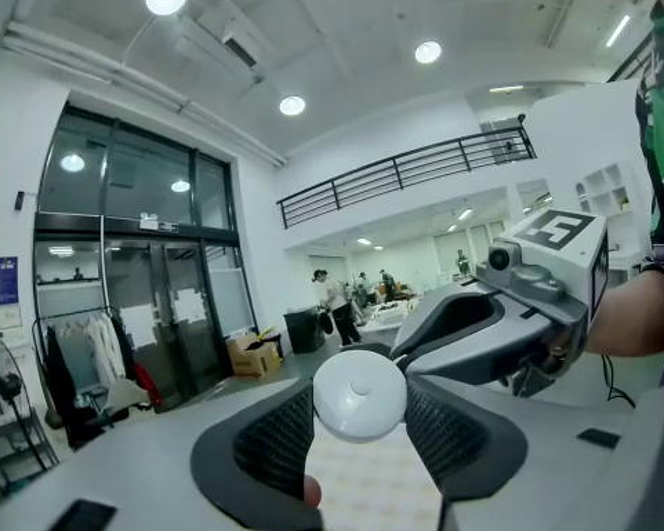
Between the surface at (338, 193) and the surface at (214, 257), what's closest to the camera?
the surface at (214, 257)
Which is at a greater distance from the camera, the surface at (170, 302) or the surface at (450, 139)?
the surface at (450, 139)
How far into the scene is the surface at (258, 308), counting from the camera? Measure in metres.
4.37 metres
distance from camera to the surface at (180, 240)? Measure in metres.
3.32 metres
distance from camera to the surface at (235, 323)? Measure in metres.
4.01 metres
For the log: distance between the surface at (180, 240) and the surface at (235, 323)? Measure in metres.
1.88 metres
